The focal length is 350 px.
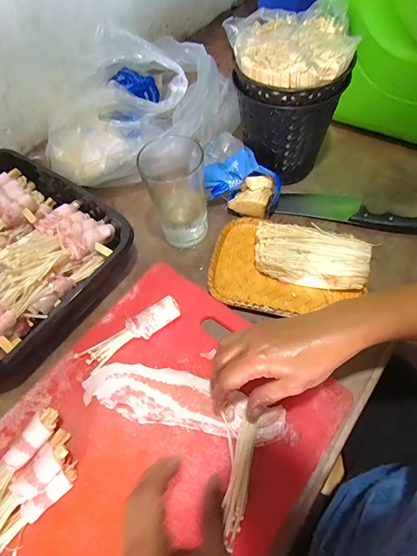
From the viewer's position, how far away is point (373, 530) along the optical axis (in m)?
0.291

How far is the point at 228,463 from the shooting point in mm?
325

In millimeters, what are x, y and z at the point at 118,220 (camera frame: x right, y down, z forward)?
(-110, -71, 425)

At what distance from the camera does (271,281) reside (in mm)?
421

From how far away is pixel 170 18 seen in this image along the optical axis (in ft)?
2.196

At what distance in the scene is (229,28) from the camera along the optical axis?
1.264 feet

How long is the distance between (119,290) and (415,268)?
0.375 meters

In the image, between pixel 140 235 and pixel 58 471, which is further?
pixel 140 235

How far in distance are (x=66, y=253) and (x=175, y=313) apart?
147 mm

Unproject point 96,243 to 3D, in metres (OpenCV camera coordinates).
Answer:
(-0.138, -0.043, 0.428)

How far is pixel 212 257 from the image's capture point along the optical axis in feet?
1.446

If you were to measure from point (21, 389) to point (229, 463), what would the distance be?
0.803ft

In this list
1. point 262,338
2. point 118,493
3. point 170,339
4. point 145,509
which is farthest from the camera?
point 170,339

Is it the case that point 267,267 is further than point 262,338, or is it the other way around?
point 267,267

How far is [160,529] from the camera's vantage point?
227mm

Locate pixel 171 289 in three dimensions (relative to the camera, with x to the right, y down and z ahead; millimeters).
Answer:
(-45, 14, 424)

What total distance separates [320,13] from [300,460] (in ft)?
1.556

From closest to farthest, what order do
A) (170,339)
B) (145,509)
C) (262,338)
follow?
(145,509) < (262,338) < (170,339)

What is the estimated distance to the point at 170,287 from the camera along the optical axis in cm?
42.6

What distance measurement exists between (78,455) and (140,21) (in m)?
0.692

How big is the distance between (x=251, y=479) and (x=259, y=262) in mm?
228

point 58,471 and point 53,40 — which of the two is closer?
point 58,471

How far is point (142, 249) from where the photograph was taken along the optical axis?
472mm
